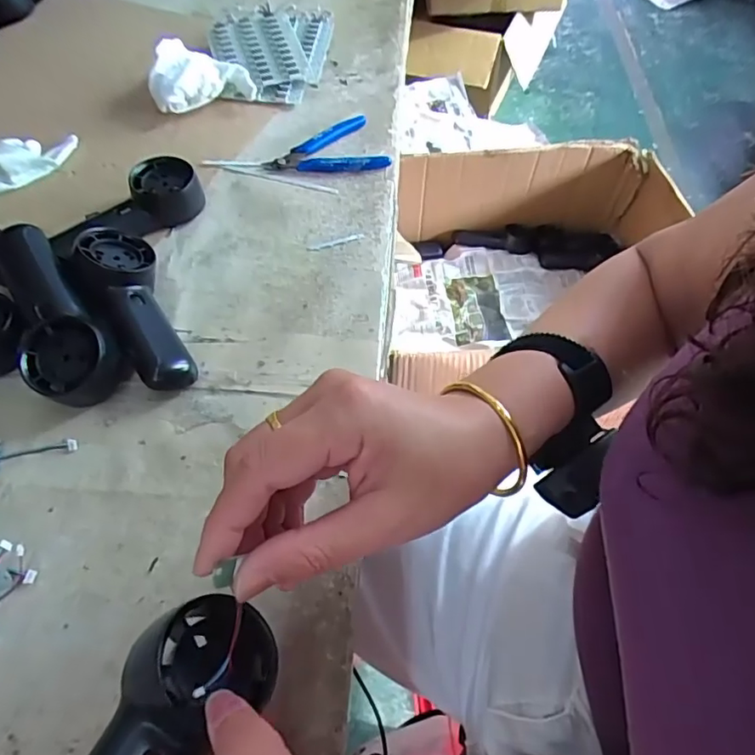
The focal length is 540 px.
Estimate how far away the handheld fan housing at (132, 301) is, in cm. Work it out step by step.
Edges: (92, 228), (189, 386)
Physical size across the line of sight ≈ 14.0 cm
Apparent size = √((189 − 92)² + (386 − 228)²) = 185 px
Distance = focal length × physical size / apparent size = 540 × 14.0 / 185 = 40.9 cm
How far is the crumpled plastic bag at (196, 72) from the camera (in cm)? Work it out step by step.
Edges: (148, 87), (256, 87)
Physical size across the line of sight ≈ 11.4 cm
Apparent size = 256 − 148 = 108 px
Distance = focal length × physical size / apparent size = 540 × 11.4 / 108 = 57.0 cm
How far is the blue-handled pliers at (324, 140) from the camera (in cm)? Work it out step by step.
Edges: (264, 169), (366, 118)
Physical size across the line of sight ≈ 11.5 cm
Apparent size = √((366 − 264)² + (169 − 118)²) = 114 px
Distance = focal length × physical size / apparent size = 540 × 11.5 / 114 = 54.5 cm
